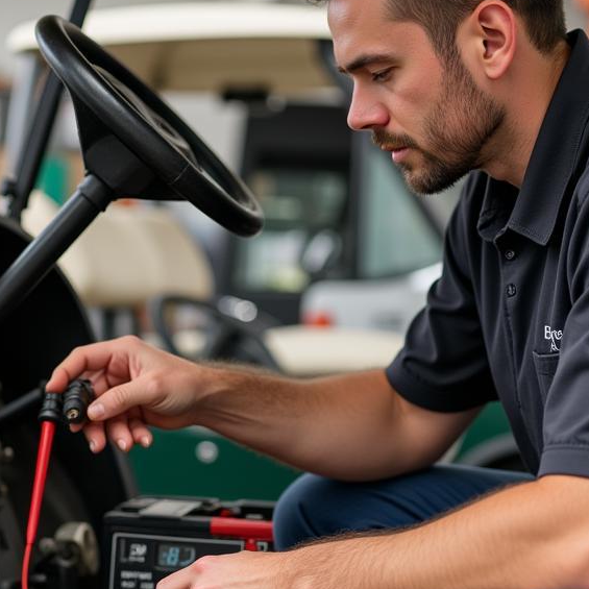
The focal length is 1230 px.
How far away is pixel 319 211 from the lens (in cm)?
574

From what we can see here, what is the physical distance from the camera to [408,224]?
430 centimetres

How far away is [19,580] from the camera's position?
204 centimetres

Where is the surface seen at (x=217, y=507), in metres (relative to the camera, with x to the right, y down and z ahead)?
(-0.12, 0.34, 1.93)

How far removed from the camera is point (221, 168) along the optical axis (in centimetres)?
203

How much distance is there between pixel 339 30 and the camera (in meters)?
1.57

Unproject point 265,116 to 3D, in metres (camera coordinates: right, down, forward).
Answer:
(-0.14, -0.84, 5.87)

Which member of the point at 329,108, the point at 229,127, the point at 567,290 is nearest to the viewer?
the point at 567,290

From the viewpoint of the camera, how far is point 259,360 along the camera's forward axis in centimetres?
371

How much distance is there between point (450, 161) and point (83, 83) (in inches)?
18.8

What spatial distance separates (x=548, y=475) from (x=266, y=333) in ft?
9.07

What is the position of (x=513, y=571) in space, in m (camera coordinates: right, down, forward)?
(0.21, 0.27, 1.20)

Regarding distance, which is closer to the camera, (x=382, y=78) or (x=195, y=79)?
(x=382, y=78)

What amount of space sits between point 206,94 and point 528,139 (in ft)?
12.1

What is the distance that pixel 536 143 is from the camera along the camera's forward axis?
1535mm

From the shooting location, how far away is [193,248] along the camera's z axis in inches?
197

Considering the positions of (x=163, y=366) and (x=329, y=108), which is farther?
(x=329, y=108)

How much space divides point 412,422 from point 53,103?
0.85 metres

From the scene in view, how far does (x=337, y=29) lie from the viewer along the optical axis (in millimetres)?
1578

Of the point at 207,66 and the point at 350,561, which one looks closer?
the point at 350,561

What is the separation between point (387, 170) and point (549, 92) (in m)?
2.69

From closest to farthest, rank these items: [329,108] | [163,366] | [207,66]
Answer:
[163,366], [207,66], [329,108]

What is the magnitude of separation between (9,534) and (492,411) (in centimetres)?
200
